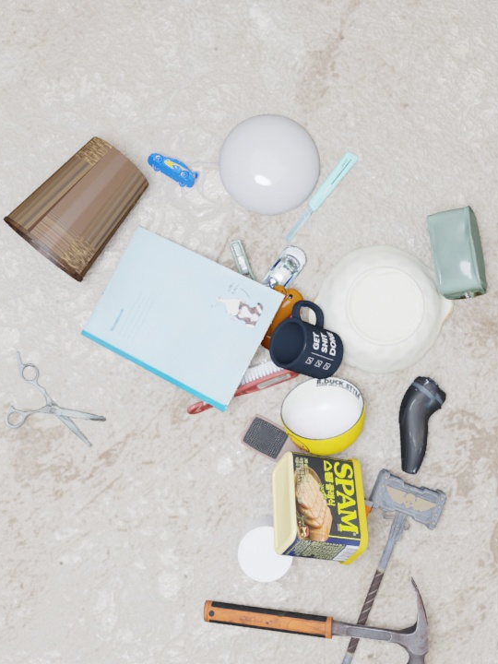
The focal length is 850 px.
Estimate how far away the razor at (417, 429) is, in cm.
121.1
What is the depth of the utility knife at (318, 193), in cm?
124.4
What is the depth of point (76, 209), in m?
1.110
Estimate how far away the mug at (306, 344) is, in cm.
117.7
